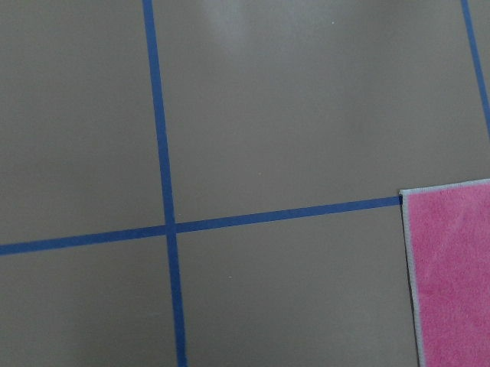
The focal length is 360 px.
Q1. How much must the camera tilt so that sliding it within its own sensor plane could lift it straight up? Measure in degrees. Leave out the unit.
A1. 78

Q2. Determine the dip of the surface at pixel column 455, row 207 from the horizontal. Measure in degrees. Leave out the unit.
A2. 0

